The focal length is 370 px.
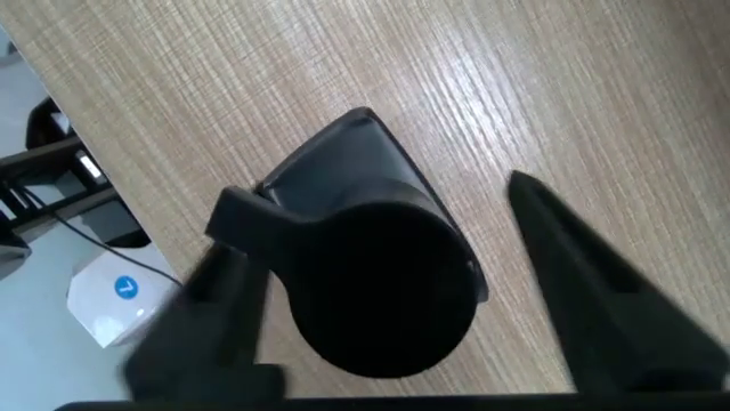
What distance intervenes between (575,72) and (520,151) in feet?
0.15

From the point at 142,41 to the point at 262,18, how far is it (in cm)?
6.3

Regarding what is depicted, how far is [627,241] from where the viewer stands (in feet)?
0.66

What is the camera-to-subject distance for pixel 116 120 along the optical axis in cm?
19.4

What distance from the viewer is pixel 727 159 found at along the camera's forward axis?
0.629 ft

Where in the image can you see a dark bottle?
[354, 170]

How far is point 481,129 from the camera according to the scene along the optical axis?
0.19 meters

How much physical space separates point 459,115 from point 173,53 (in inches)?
5.82

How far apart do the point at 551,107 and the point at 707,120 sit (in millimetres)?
80

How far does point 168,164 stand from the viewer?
19.9 centimetres

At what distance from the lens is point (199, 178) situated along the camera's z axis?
0.20m

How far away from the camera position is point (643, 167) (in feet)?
0.63

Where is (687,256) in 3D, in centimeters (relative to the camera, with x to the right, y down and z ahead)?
(17.8, 2.9, 20.2)

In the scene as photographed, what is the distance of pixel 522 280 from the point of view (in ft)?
0.68

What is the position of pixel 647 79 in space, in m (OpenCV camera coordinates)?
(0.142, -0.063, 0.185)
